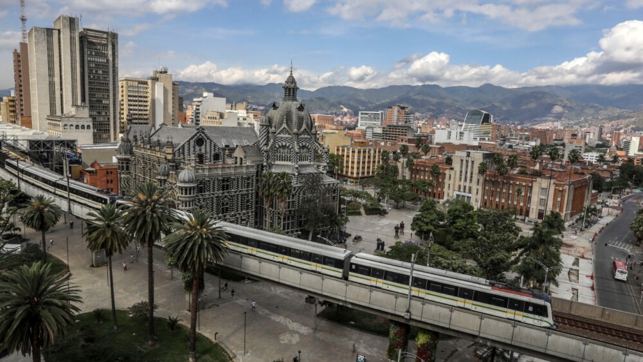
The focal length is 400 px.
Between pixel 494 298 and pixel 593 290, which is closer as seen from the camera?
pixel 494 298

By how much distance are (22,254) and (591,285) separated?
3192 inches

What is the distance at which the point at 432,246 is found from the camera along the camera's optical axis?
59344 millimetres

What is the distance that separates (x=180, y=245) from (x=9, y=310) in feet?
43.5

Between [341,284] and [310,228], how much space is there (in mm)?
37215

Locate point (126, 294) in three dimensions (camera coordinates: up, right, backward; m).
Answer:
(-15.70, -27.07, -54.94)

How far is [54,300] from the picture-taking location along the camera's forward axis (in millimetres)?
28891

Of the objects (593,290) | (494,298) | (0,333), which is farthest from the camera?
(593,290)

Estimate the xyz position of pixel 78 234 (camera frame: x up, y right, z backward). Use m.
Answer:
(-10.69, -48.60, -79.31)

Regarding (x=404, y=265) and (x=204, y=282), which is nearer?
(x=404, y=265)

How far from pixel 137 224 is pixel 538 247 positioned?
52179 mm

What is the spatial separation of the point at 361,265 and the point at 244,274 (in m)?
14.3

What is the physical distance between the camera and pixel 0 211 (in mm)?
64688

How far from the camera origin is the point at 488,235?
59.1m

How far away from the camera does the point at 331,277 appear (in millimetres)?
41094

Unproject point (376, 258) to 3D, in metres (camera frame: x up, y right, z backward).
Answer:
(-8.22, 5.81, -41.88)

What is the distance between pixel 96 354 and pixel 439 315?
33467 millimetres

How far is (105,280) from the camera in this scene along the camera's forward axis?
58.7 metres

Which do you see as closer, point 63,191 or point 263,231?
point 263,231

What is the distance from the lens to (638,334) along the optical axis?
39.8 m

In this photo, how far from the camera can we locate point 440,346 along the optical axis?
46.2 metres

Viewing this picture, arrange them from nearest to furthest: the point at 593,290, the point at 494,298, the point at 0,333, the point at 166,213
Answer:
the point at 0,333 → the point at 494,298 → the point at 166,213 → the point at 593,290

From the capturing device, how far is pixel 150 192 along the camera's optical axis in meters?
41.0
